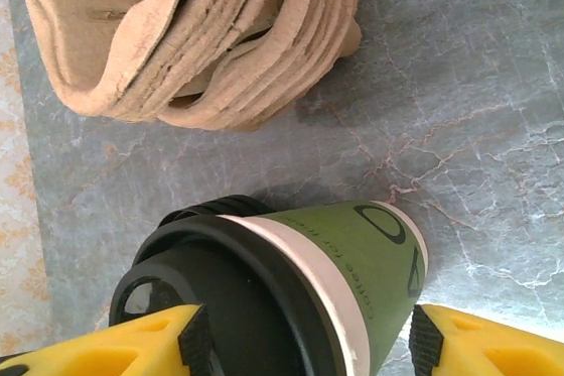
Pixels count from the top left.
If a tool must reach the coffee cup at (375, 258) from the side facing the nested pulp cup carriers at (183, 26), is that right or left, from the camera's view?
left
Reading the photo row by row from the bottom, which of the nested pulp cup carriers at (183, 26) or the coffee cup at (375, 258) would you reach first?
the coffee cup
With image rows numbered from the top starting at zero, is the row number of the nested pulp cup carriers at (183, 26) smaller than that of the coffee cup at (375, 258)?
yes
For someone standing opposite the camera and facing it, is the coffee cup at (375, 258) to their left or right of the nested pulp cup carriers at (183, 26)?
left
